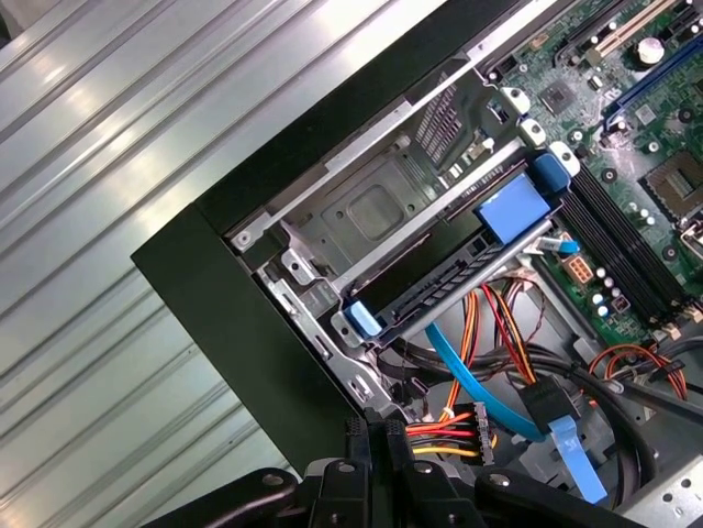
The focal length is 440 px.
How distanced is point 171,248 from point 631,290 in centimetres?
32.2

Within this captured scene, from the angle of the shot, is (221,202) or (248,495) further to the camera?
(221,202)

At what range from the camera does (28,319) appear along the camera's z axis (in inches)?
14.19

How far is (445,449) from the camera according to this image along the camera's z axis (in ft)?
0.576

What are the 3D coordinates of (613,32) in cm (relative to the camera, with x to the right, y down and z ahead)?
(19.5, -17.7, 32.0)

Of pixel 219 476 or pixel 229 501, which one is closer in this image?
pixel 229 501

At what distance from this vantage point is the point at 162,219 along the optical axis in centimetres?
35.9

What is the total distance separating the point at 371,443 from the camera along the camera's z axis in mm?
132

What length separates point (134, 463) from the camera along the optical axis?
357mm

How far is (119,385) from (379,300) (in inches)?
10.78

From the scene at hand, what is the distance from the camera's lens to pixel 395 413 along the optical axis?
0.602 feet

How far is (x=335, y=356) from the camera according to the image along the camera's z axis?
0.601 ft

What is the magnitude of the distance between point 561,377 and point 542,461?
0.198 ft

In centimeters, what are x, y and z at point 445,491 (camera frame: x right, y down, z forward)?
(2.0, 4.8, 9.3)

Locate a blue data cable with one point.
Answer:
(468,382)

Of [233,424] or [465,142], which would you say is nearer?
[465,142]

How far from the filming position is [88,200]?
36.0 cm
